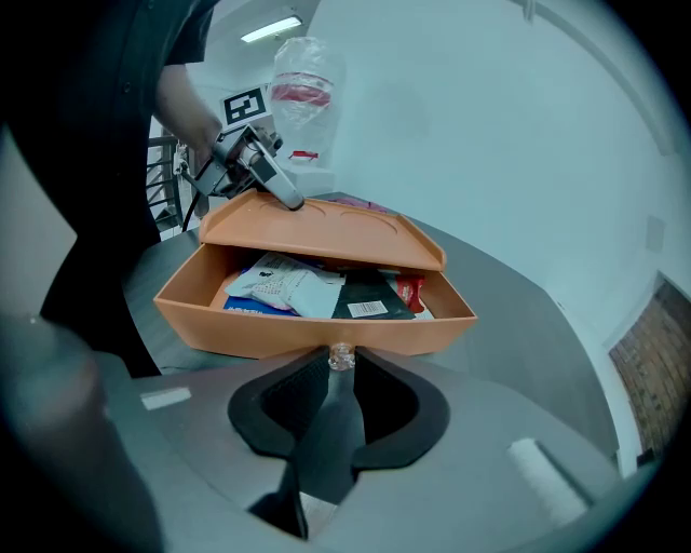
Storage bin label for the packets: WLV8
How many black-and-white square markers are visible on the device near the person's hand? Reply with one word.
One

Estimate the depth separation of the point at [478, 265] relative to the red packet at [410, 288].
Around 0.245 meters deeper.

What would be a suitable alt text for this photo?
A gripper's view of an open box of packets on a grey table, with a person in dark clothes holding another device over its tilted lid.

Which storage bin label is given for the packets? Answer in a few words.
Bin label WLV8

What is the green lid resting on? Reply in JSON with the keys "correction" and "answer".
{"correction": "The lid is orange-brown, not green.", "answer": "an open box of the same colour"}

